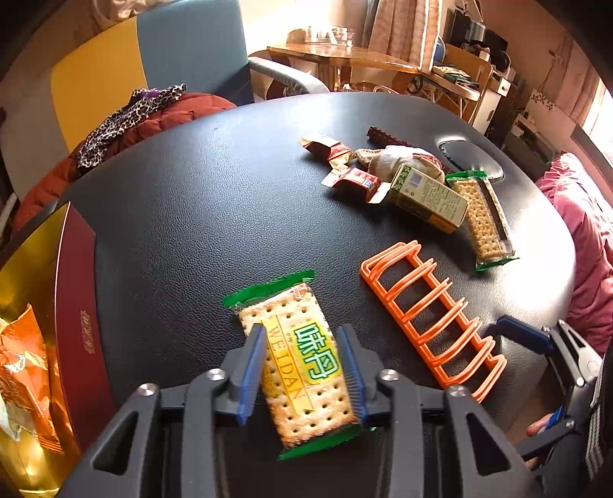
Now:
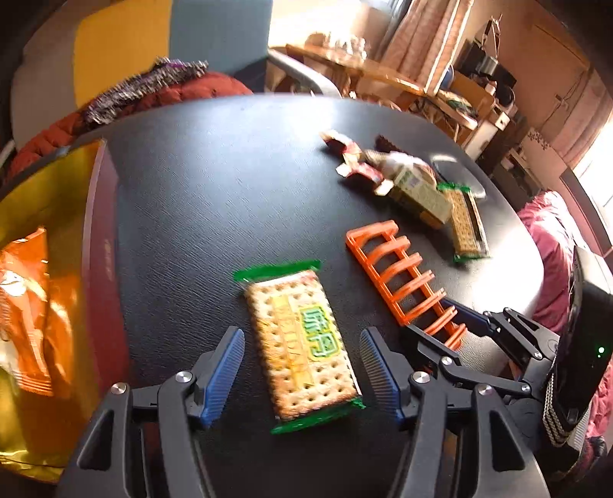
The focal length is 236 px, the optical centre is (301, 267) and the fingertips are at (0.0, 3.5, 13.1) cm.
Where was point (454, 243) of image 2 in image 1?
[474, 247]
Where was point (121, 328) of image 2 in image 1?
[107, 388]
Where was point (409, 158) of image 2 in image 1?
[409, 149]
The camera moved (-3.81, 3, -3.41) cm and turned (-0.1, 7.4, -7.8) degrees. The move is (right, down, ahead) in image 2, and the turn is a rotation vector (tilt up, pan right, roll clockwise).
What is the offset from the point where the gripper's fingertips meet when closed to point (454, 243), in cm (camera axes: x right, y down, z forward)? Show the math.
Same point in image 1: (474, 247)
Lens distortion: too large to triangulate
Depth by eye ≈ 23.3 cm
Right of the camera ≈ 17.9 cm
Down from the camera ≈ -2.9 cm
Offset = (right, down, depth) - fingertips = (17.9, -2.9, 23.3) - (0.0, 3.5, 13.1) = (17.9, -6.4, 10.2) cm
Is that point where the fingertips would close? no
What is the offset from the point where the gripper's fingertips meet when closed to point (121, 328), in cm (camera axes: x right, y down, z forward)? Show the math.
Same point in image 1: (107, 388)
Lens distortion: too large to triangulate
Depth by eye ≈ 12.2 cm
Right of the camera ≈ -12.2 cm
Down from the camera ≈ 4.1 cm
Offset = (right, down, depth) - fingertips = (-12.2, 4.1, 12.2) - (0.0, 3.5, 13.1) = (-12.2, 0.6, -0.9) cm
Is that point where the fingertips would close? no
